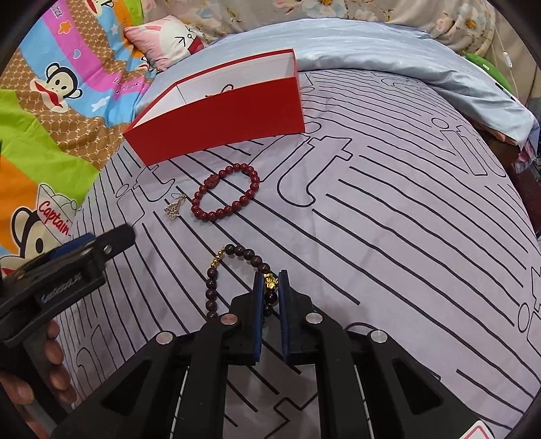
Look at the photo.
[request] Checking: how far is the spot at pixel 141,114 from my camera right now?
1: 23.7cm
2: 8.8cm
3: 5.3cm
4: 14.4cm
[reply] 1: 23.7cm
[request] Estimate depth: the spot at pixel 252,237.
1: 127.8cm
2: 15.8cm
3: 63.7cm
4: 31.7cm
[reply] 2: 15.8cm
[request] How much distance separates the camera from the spot at pixel 264,111?
1: 29.3cm
2: 12.2cm
3: 18.9cm
[reply] 3: 18.9cm
[request] Given the spot at pixel 138,214 and the spot at pixel 284,240, return the one farther from the camera.
1: the spot at pixel 138,214
2: the spot at pixel 284,240
[reply] 1: the spot at pixel 138,214
